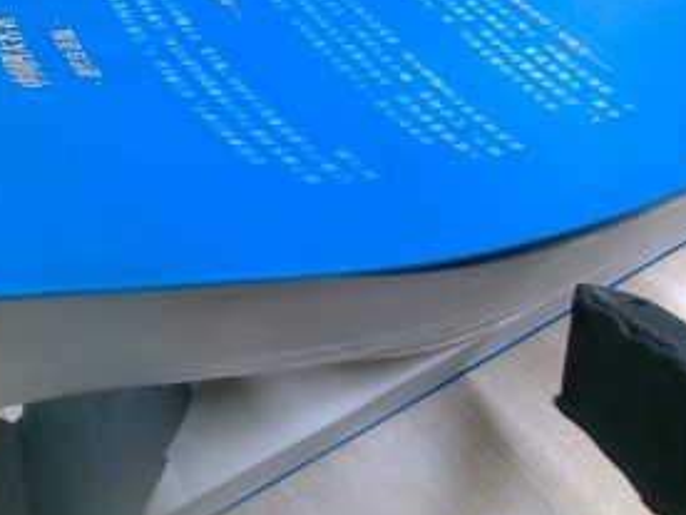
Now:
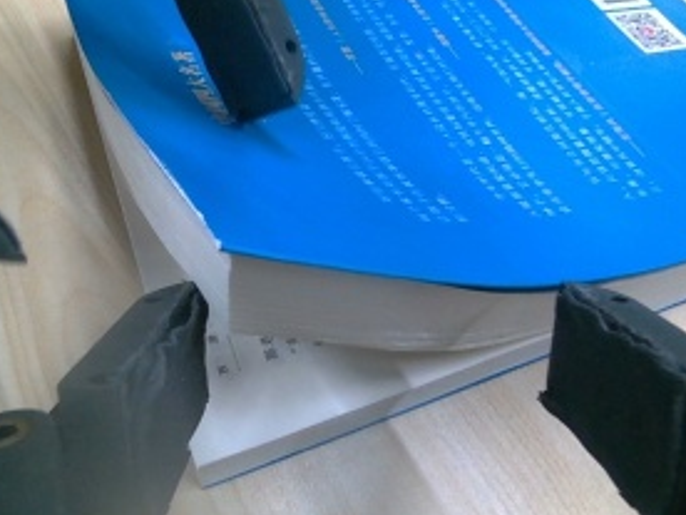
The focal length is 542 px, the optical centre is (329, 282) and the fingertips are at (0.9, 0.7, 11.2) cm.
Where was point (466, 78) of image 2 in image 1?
[376, 8]
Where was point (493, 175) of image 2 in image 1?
[417, 116]
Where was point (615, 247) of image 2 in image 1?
[585, 187]
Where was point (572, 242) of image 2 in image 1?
[527, 187]
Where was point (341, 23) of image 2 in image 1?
out of view
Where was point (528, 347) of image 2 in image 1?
[494, 331]
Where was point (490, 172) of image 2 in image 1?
[414, 113]
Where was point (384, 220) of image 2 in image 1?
[257, 192]
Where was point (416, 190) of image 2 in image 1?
[307, 145]
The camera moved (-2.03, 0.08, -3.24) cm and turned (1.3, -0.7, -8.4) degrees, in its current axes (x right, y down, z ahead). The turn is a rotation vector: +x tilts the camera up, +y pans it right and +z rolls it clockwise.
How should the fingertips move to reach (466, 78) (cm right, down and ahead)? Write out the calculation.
In image 1: (376, 8)
Lens distortion: small
With the camera's turn undone = (376, 8) rotated by (-1.3, 0.7, 8.4) degrees = (420, 33)
Shift in x = 420 - 466 = -46 px
Pixels from centre = 420 - 329 = 91 px
Depth = (focal length · move right - pixels from centre · move ahead) / shift = (542 · (-2.03) - 91 · (-3.24)) / (-46) = (-1100.26 - (-294.84)) / (-46) = -805.42 / (-46) = 17.5 cm
Right of the camera = (x - centre x) · depth / focal length = (466 - 329) · 17.5 / 542 = 4.4 cm
Down from the camera = (y - centre y) · depth / focal length = (78 - 282) · 17.5 / 542 = -6.6 cm
Offset = (right, down, depth) - fingertips = (4.4, -6.6, 17.5) - (0.9, 0.7, 11.2) = (3.5, -7.3, 6.3) cm
If I closed now, would that point be between the fingertips? no
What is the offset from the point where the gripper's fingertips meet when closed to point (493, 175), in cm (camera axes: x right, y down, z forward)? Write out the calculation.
In image 1: (417, 116)
Lens distortion: small
With the camera's turn undone = (417, 116) rotated by (-1.3, 0.7, 8.4) degrees = (446, 144)
Shift in x = 446 - 493 = -47 px
Pixels from centre = 446 - 329 = 117 px
Depth = (focal length · move right - pixels from centre · move ahead) / shift = (542 · (-2.03) - 117 · (-3.24)) / (-47) = (-1100.26 - (-379.08)) / (-47) = -721.18 / (-47) = 15.3 cm
Right of the camera = (x - centre x) · depth / focal length = (493 - 329) · 15.3 / 542 = 4.6 cm
Down from the camera = (y - centre y) · depth / focal length = (175 - 282) · 15.3 / 542 = -3.0 cm
Offset = (right, down, depth) - fingertips = (4.6, -3.0, 15.3) - (0.9, 0.7, 11.2) = (3.7, -3.7, 4.1) cm
If I closed now, would that point be between the fingertips? no
